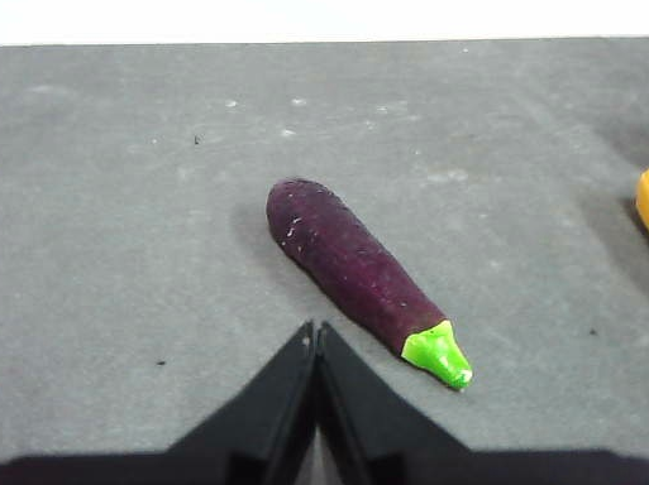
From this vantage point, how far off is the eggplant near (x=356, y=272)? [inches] 11.2in
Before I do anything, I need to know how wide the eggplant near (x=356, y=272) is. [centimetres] 3.8cm
